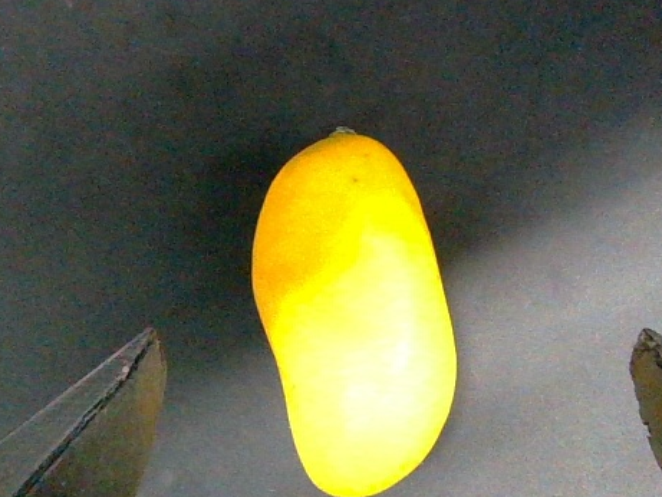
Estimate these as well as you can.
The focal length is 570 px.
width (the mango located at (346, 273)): 58 mm
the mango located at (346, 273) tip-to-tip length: 110 mm
